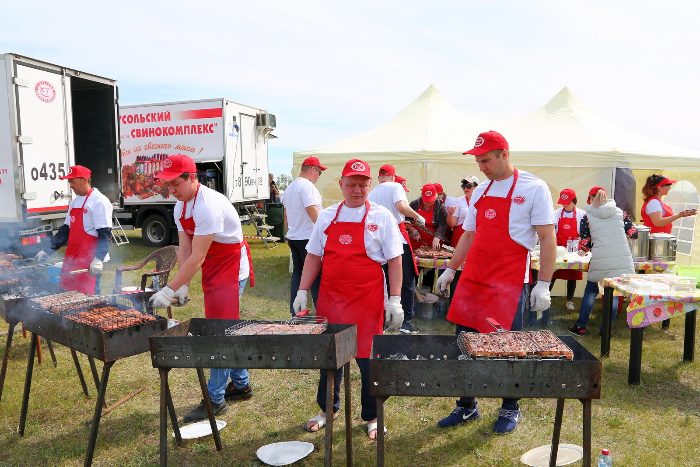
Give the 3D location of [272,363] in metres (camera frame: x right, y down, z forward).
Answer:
(-0.40, 0.67, 2.55)

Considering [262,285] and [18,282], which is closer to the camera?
[18,282]

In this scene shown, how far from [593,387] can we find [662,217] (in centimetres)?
512

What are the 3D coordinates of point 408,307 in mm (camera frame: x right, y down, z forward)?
(698, 877, 5832)

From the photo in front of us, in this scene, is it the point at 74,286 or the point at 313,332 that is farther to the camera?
the point at 74,286

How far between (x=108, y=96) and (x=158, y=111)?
354 cm

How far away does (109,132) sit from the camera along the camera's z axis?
8.02m

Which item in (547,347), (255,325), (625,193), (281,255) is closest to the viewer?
(547,347)

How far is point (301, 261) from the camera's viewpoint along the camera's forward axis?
201 inches

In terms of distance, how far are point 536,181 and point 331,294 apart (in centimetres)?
147

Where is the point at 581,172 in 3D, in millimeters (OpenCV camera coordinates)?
(3408, -896, 7250)

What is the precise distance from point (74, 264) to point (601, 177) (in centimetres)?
687

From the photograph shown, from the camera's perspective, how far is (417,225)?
6.73 m

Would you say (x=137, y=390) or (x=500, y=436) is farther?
(x=137, y=390)

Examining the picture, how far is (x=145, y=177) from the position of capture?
1149cm

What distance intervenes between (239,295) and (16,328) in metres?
4.07

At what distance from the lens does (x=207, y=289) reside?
11.6 feet

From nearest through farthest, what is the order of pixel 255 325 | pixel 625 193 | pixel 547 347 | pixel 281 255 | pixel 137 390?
pixel 547 347 → pixel 255 325 → pixel 137 390 → pixel 625 193 → pixel 281 255

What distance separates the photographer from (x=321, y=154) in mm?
8484

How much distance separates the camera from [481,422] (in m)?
3.61

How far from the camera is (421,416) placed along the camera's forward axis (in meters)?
3.77

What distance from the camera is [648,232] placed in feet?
19.8

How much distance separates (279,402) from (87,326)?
1.71 m
